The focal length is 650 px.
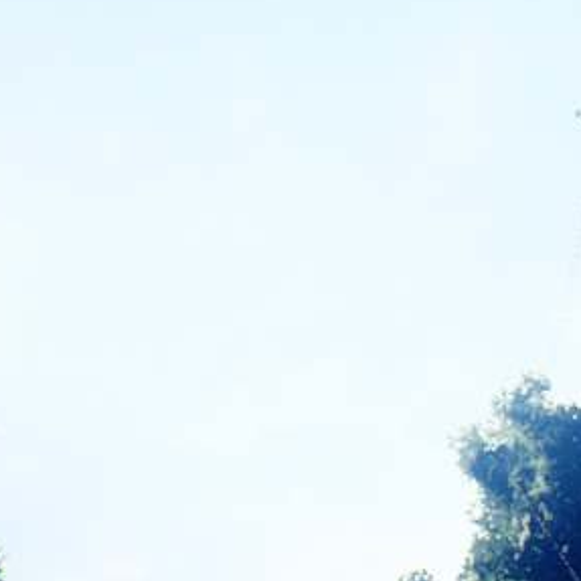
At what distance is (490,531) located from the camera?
6361cm

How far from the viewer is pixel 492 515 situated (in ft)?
209

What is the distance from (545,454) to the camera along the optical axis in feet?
184

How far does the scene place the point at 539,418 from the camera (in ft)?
190

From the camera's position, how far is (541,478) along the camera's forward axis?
5400 cm
